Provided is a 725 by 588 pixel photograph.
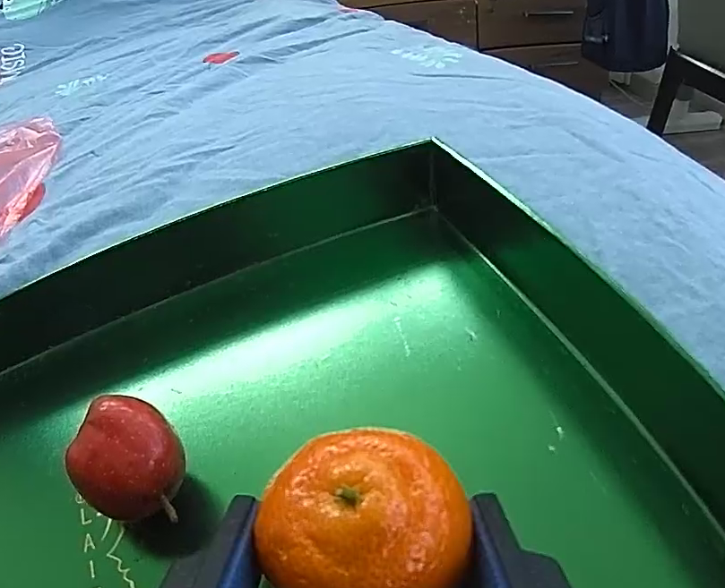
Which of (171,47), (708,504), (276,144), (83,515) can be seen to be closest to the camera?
(708,504)

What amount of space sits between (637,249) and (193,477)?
17.4 cm

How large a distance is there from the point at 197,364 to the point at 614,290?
0.436ft

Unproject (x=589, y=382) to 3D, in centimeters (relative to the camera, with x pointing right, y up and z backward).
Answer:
(6.7, -2.5, -15.3)

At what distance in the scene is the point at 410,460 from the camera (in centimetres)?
10.0

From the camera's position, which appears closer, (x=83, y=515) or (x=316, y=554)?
(x=316, y=554)

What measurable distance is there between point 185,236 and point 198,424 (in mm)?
74

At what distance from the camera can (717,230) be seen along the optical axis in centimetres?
19.8

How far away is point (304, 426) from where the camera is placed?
0.509ft

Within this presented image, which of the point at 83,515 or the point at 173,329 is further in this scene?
the point at 173,329

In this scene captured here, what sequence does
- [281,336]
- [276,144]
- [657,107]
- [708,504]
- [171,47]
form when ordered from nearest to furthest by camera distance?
[708,504], [281,336], [276,144], [171,47], [657,107]

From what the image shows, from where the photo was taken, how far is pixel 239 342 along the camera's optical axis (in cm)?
18.5

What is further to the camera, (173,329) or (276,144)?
(276,144)

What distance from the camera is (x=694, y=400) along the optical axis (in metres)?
0.116

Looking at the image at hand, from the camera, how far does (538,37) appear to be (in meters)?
1.440

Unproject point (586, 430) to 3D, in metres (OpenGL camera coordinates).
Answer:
(0.063, -0.037, -0.141)

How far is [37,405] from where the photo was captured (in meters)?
0.175

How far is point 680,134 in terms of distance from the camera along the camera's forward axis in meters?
1.436

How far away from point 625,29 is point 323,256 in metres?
1.392

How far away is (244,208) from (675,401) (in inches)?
6.23

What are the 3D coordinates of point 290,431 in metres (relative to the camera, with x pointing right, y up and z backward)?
(-0.021, -0.039, -0.155)

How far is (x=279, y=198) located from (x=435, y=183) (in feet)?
0.211

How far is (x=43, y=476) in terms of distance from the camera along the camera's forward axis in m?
0.151
